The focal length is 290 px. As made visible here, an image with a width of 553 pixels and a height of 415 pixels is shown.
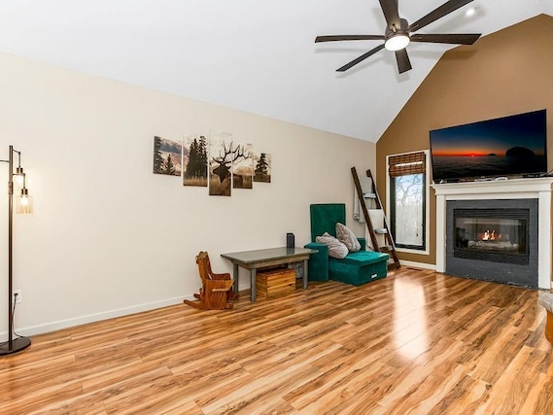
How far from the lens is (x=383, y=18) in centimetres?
382

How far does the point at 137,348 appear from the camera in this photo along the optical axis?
2.54 meters

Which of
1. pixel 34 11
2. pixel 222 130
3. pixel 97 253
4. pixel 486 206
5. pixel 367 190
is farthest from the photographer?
pixel 367 190

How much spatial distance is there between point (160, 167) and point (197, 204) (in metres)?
0.65

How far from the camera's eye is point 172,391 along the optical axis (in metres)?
1.95

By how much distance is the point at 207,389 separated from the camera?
6.44 ft

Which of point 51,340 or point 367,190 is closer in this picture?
point 51,340

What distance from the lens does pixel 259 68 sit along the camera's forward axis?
3.82m

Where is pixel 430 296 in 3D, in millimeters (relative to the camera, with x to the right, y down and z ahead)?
(2059, 1199, 3894)

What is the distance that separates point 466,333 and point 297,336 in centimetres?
161

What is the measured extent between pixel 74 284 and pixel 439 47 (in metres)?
6.30

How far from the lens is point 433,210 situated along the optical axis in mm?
5506

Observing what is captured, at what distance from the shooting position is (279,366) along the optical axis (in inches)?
87.6

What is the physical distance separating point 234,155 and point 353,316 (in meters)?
2.61

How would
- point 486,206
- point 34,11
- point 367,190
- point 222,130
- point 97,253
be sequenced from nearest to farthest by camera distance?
1. point 34,11
2. point 97,253
3. point 222,130
4. point 486,206
5. point 367,190

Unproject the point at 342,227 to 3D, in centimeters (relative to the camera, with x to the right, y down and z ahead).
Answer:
(117, 36, 516)

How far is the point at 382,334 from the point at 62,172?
11.6ft

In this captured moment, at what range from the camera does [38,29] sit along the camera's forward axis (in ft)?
8.56

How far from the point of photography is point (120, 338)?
8.94 ft

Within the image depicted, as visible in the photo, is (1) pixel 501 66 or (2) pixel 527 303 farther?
(1) pixel 501 66

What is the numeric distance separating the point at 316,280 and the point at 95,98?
3.81m

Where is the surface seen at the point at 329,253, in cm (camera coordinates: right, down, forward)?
(87, 75, 474)

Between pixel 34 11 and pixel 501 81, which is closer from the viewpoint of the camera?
pixel 34 11
